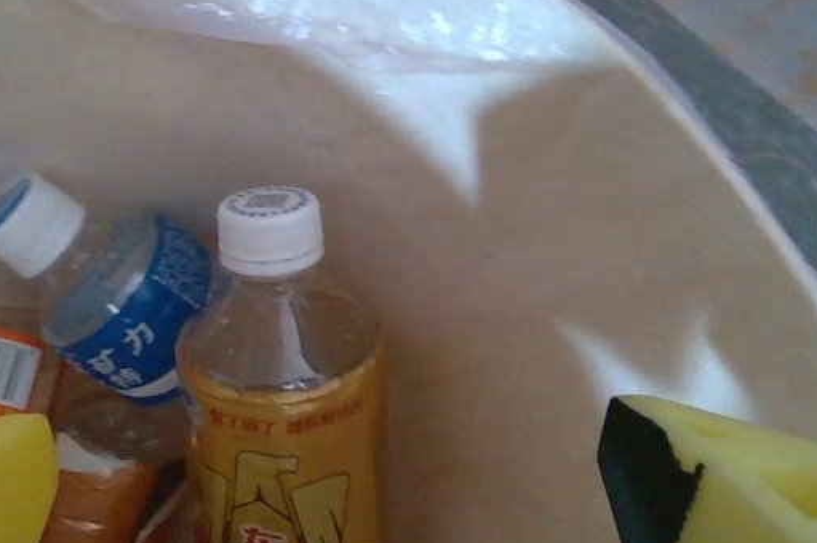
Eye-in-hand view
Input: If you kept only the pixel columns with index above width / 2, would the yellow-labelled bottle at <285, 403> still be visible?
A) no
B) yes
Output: A)
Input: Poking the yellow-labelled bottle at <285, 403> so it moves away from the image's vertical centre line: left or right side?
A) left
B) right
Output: B)
